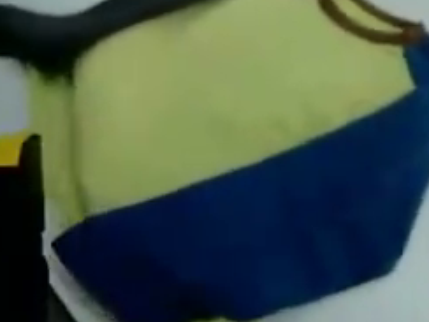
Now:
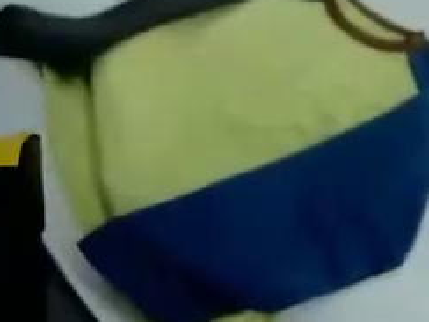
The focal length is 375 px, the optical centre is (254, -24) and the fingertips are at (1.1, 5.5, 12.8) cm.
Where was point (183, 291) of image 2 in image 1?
[157, 294]
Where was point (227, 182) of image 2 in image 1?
[210, 181]
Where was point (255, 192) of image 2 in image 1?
[238, 192]
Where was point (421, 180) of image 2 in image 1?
[414, 180]
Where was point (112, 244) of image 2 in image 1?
[87, 245]
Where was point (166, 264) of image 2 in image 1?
[138, 266]
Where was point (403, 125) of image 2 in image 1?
[398, 123]
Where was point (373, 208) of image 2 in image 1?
[363, 209]
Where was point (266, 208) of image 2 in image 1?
[247, 210]
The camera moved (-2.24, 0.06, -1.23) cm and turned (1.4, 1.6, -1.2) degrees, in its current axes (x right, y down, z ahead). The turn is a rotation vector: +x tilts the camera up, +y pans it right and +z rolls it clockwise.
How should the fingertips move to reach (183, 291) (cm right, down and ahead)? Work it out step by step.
Match in image 1: (157, 294)
Lens distortion: too large to triangulate
Depth by eye ≈ 15.1 cm
Right of the camera ≈ -4.0 cm
Down from the camera ≈ 17.6 cm
Offset = (right, down, depth) - fingertips = (-4.0, 17.6, 15.1) - (1.1, 5.5, 12.8) = (-5.1, 12.1, 2.3) cm
Between the fingers? no
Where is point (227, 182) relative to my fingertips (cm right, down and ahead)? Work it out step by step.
Match in image 1: (210, 181)
Lens distortion: too large to triangulate
Depth by eye ≈ 22.4 cm
Right of the camera ≈ -1.8 cm
Down from the camera ≈ 13.8 cm
Offset = (right, down, depth) - fingertips = (-1.8, 13.8, 22.4) - (1.1, 5.5, 12.8) = (-2.9, 8.3, 9.6) cm
Between the fingers? no
